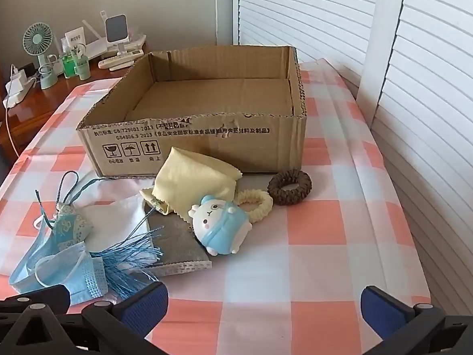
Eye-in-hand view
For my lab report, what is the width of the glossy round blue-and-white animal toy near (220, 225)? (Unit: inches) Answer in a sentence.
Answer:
The breadth of the glossy round blue-and-white animal toy near (220, 225) is about 1.8 in.
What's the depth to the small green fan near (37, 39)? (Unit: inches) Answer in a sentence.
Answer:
The small green fan near (37, 39) sits 22.3 in from the camera.
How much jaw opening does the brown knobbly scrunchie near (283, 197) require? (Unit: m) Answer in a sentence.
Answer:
To fit around the brown knobbly scrunchie near (283, 197), the fingers should spread 0.047 m.
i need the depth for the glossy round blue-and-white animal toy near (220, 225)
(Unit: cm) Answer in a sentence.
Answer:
The glossy round blue-and-white animal toy near (220, 225) sits 24.7 cm from the camera.
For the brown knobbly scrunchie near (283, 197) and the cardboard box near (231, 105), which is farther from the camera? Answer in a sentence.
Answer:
Between the brown knobbly scrunchie near (283, 197) and the cardboard box near (231, 105), the one lying at greater depth is the cardboard box.
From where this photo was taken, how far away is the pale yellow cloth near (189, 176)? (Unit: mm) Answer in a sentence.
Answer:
Looking through the camera, the pale yellow cloth near (189, 176) is about 282 mm away.
